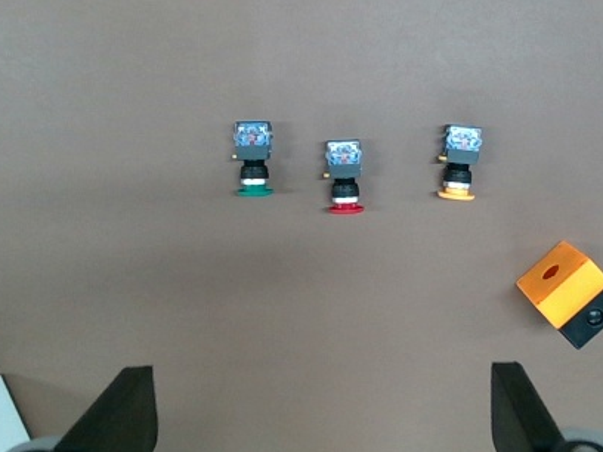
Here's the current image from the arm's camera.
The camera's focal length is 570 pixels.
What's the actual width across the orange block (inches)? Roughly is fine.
The width across the orange block works out to 3 in.
